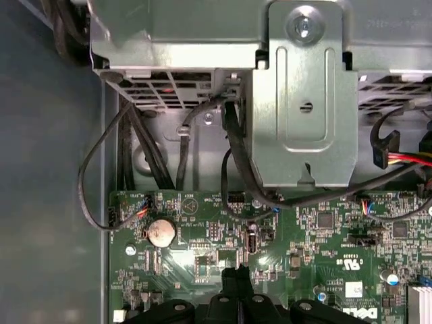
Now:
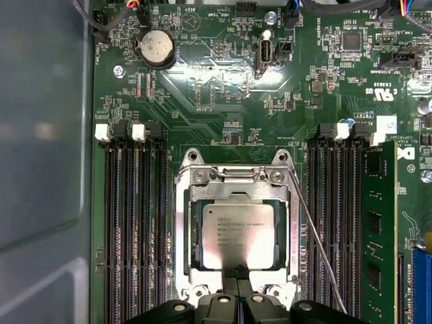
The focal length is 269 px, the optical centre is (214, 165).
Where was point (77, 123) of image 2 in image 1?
[98, 303]
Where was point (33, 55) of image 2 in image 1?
[68, 297]
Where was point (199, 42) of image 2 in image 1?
[197, 224]
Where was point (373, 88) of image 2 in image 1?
[343, 259]
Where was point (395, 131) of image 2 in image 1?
[360, 295]
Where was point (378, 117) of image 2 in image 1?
[346, 283]
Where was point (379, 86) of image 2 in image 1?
[348, 257]
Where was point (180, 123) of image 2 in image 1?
[182, 293]
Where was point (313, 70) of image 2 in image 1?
[293, 246]
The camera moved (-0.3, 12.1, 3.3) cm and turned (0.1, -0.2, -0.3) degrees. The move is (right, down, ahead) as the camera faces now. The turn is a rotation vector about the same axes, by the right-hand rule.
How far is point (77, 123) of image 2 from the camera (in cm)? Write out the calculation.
In image 1: (98, 303)
Lens distortion: small
Corrected for the turn = (98, 303) rotated by (-0.1, 0.2, 0.3) degrees = (98, 303)
Disparity in y = 303 − 123 = 180 px
Pixels from centre = 303 − 165 = 138 px
Depth = (focal length × move down − pixels from centre × move ahead) / disparity = (269 × 12.1 − 138 × 3.3) / 180 = (3254.9 − 455.4) / 180 = 2799.5 / 180 = 15.6 cm
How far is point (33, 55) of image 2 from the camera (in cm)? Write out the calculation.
In image 1: (68, 297)
Lens distortion: small
Corrected for the turn = (68, 297) rotated by (-0.1, 0.2, 0.3) degrees = (68, 297)
Disparity in y = 297 − 55 = 242 px
Pixels from centre = 297 − 165 = 132 px
Depth = (focal length × move down − pixels from centre × move ahead) / disparity = (269 × 12.1 − 132 × 3.3) / 242 = (3254.9 − 435.6) / 242 = 2819.3 / 242 = 11.7 cm
